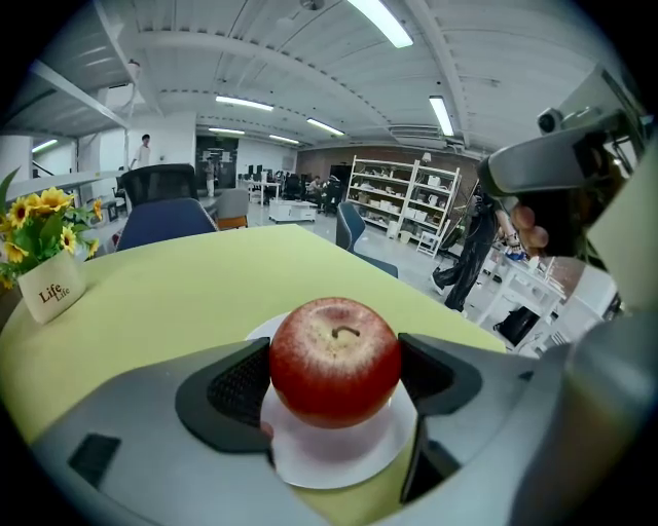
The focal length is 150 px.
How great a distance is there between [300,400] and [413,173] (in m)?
4.326

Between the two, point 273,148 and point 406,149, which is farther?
point 273,148

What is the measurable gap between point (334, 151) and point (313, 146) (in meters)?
1.068

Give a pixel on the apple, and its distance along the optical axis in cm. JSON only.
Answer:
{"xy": [335, 359], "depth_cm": 7.8}

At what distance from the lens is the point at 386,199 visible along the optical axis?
4.090 metres

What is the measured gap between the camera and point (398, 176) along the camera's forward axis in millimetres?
3695

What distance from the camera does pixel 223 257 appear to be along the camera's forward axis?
0.250m

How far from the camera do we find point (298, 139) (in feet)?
15.742

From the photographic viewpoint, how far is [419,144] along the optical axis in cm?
311.9

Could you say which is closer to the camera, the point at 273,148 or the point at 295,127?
the point at 295,127

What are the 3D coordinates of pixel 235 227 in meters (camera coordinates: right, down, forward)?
(-0.970, -0.352, 1.420)

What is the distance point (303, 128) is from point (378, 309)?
6178 mm

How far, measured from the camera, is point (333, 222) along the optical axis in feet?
12.868

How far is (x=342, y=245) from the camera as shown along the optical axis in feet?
2.874

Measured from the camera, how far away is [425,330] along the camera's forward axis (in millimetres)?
182

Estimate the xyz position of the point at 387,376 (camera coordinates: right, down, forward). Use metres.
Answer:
(0.033, 0.069, 0.078)

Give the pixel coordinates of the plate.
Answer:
(339, 457)

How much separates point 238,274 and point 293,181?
5594 mm

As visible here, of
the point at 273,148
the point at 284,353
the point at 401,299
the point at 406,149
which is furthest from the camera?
the point at 273,148
